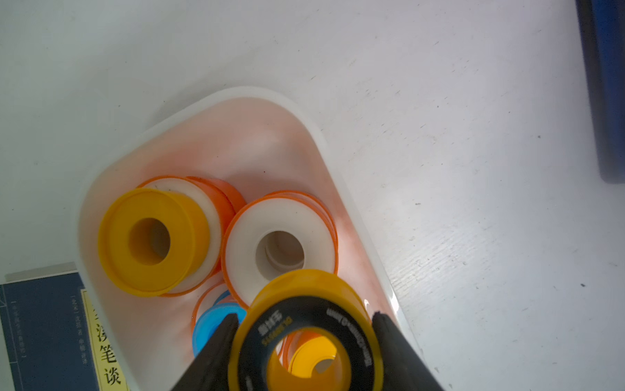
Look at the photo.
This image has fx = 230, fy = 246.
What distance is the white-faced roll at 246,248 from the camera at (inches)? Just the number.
5.6
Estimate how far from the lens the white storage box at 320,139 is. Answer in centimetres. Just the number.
12.2
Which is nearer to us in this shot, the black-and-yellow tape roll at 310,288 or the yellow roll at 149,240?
black-and-yellow tape roll
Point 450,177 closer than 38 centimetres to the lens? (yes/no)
Yes.
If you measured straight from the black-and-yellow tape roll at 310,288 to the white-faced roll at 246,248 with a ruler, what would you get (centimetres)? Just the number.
7.4
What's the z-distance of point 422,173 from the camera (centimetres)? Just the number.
18.0
